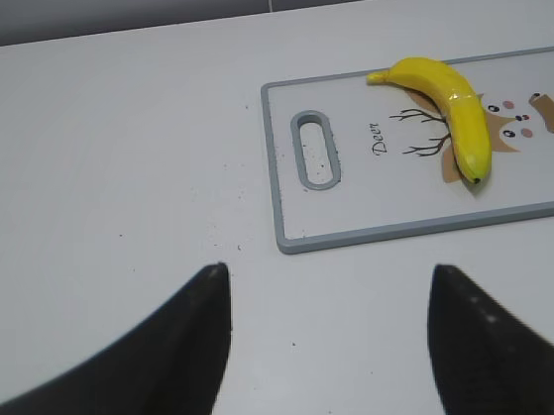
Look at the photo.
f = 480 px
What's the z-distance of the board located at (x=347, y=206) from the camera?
Approx. 44.0 centimetres

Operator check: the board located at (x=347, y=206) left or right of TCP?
Right

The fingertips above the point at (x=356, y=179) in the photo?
No

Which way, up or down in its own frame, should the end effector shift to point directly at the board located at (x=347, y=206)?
Down

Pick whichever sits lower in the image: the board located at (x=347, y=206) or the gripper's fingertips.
The gripper's fingertips

